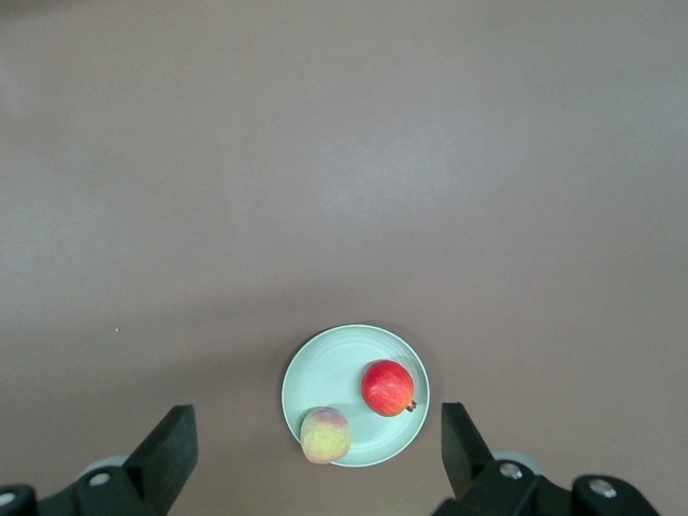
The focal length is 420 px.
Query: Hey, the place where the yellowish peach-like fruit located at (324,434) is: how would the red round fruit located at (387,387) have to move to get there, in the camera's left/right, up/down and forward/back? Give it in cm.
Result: left: 9 cm, down: 7 cm and forward: 0 cm
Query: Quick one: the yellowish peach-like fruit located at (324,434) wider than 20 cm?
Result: no
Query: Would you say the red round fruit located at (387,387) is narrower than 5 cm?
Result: no
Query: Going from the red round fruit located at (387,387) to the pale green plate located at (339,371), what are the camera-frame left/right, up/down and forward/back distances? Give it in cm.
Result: left: 7 cm, up: 1 cm and forward: 6 cm
